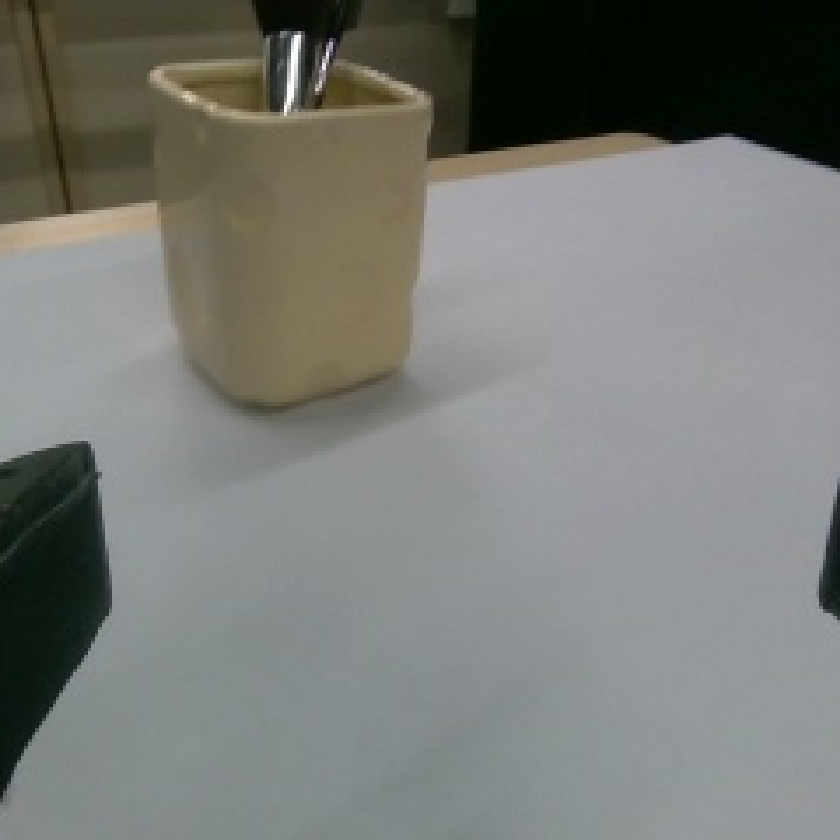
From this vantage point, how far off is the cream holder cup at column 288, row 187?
Roughly 23.6 centimeters.
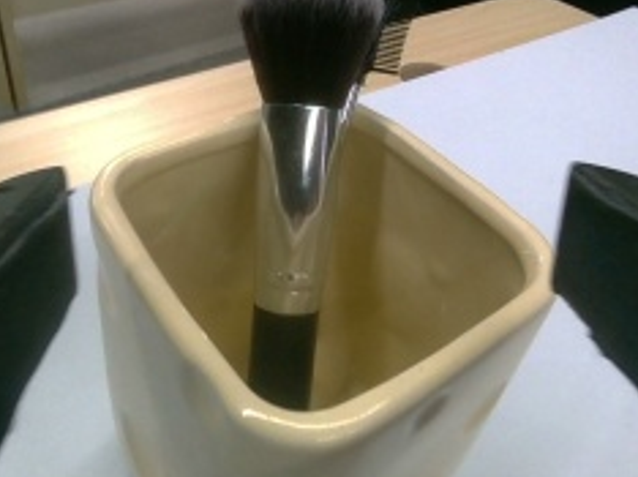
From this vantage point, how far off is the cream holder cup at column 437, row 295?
Roughly 15.4 centimeters.
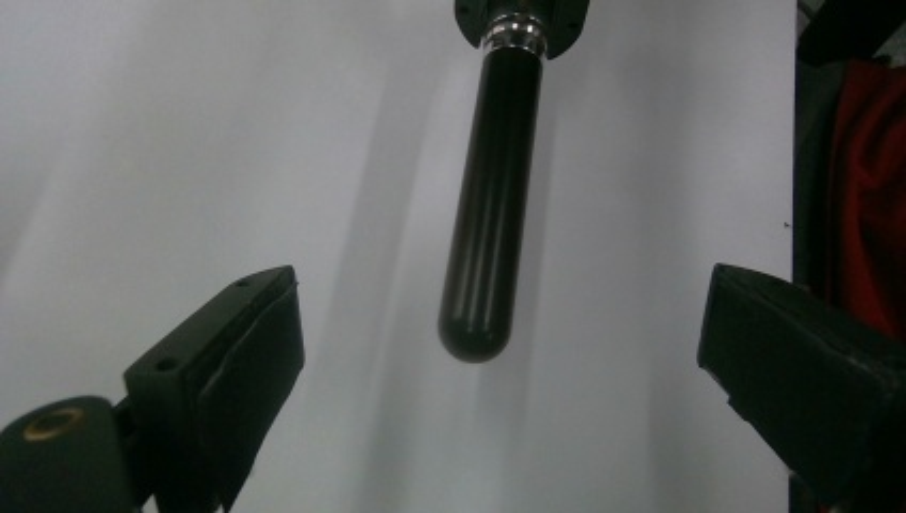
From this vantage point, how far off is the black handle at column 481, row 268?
Roughly 9.8 centimeters.
